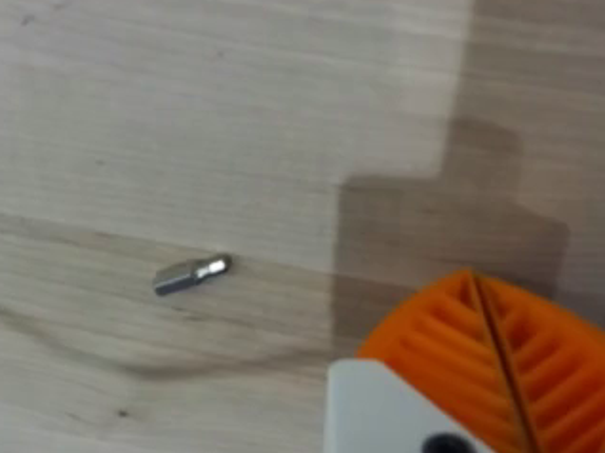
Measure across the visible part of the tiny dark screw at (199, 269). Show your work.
Physical span ≈ 2.5 cm
Opposite edges: (153, 285), (233, 259)
Span in the image = √((233 - 153)² + (285 - 259)²) = 84 px
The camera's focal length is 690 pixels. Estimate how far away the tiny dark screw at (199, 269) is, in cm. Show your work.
Distance from the camera = focal length × physical span / span in the image = 690 × 2.5 / 84 = 20.5 cm
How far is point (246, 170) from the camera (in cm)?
18.0
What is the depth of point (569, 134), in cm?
16.4
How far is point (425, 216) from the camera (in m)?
0.181
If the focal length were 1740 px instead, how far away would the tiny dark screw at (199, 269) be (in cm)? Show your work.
Distance from the camera = focal length × physical span / span in the image = 1740 × 2.5 / 84 = 51.8 cm
